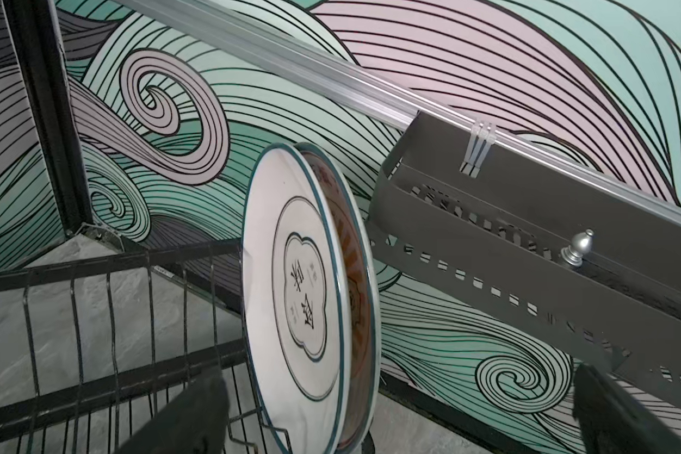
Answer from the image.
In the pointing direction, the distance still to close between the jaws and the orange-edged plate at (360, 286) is 0.085 metres.
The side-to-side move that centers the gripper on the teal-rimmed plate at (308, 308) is 0.062 metres to the left.
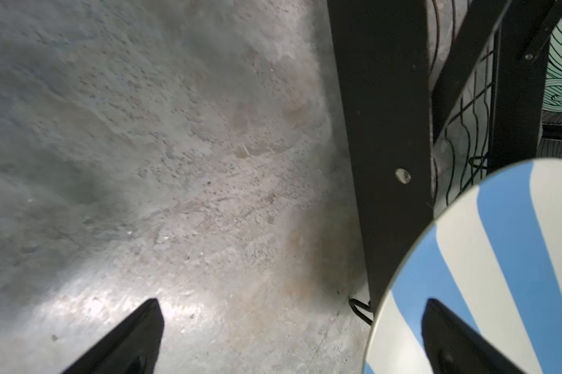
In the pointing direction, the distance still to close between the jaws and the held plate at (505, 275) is 0.049 metres.
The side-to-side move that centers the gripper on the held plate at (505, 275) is 0.125 metres to the right.
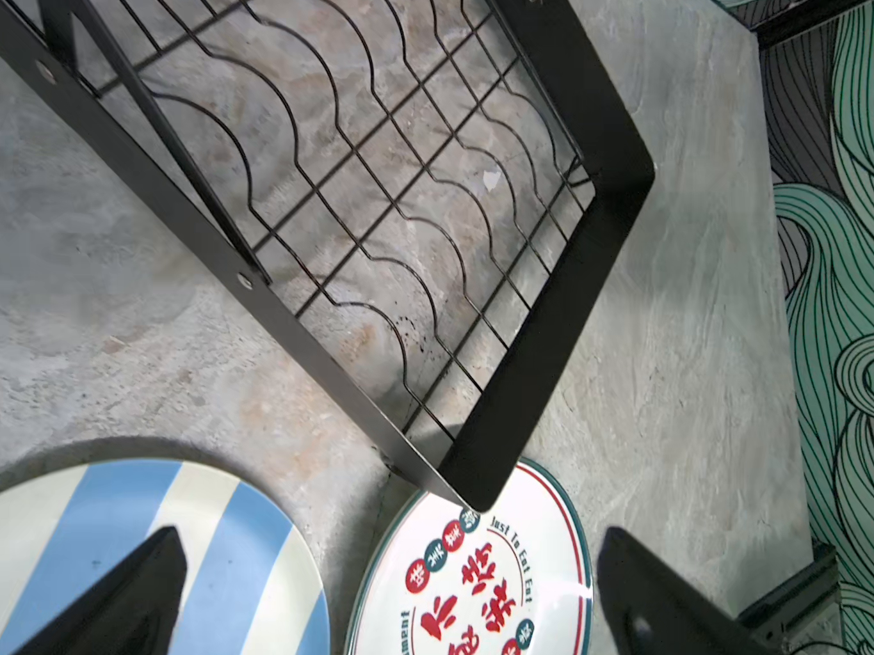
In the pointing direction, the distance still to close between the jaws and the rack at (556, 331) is 0.170 metres.
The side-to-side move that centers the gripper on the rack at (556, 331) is 0.104 metres to the right.
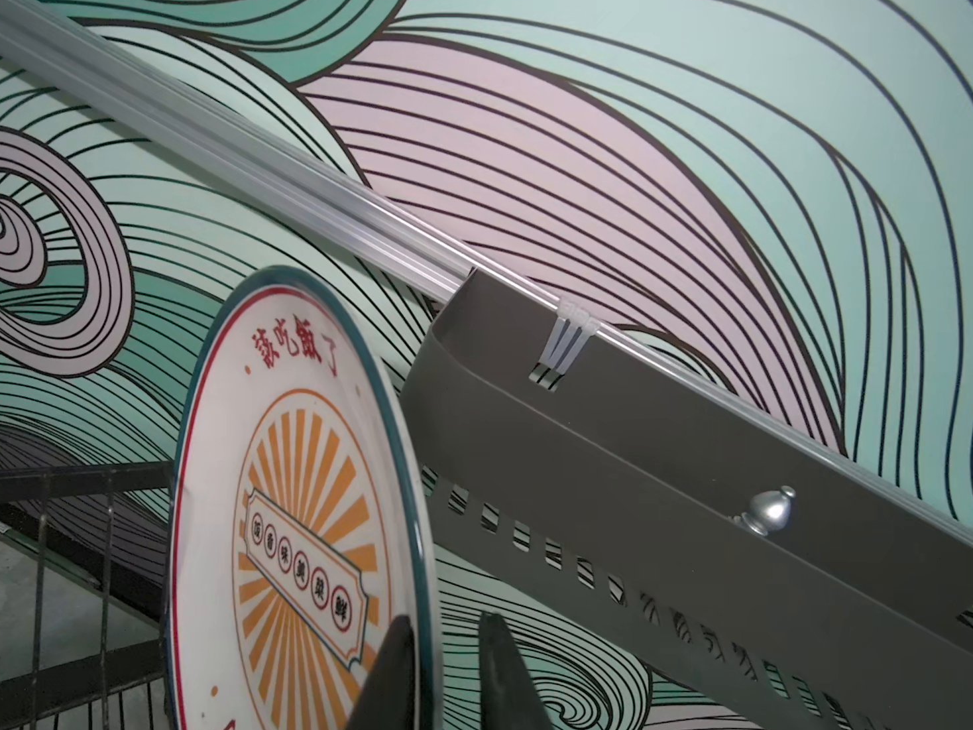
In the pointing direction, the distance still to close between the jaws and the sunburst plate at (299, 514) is 0.066 metres.
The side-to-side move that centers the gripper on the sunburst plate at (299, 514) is 0.053 metres to the left.
